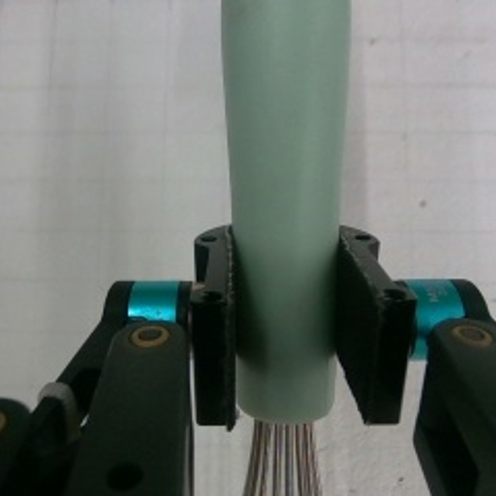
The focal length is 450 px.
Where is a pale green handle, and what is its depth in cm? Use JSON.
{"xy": [286, 36], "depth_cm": 7.9}
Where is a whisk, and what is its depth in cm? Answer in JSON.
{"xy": [282, 466], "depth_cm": 10.3}
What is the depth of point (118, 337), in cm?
6.9
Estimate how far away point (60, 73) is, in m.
0.182
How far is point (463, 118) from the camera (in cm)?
17.4
